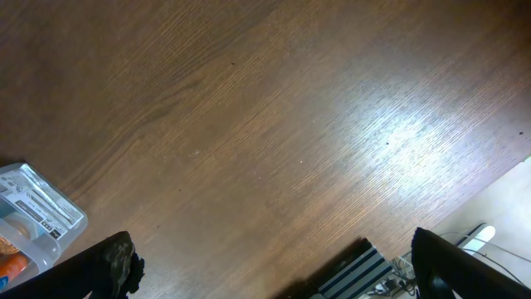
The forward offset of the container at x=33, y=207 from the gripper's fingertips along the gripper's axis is 16.5 centimetres.
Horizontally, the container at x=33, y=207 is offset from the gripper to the left.
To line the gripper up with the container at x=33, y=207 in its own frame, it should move 25.2 centimetres to the left and 10.8 centimetres down.
